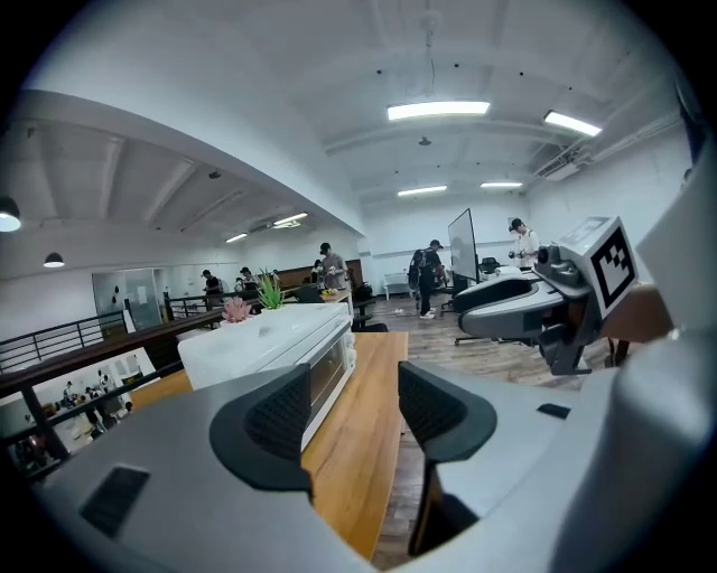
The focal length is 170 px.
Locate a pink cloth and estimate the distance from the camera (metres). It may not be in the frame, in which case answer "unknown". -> unknown
The point at (434,184) — depth? Roughly is fine. Reply in plain English. -> Along the camera's viewing axis, the point at (434,184) is 4.3 m out.
Say the depth of the oven near (285,343). Roughly is fine. Reply in plain English. It may not be in the frame, in which case answer "unknown". -> The distance between the lens and the oven near (285,343) is 0.3 m.
Based on this photo, what's the distance between the point at (285,396) and the point at (331,207)? Roughly is fine. Reply in plain English. -> As the crow flies, the point at (285,396) to the point at (331,207) is 3.2 m.
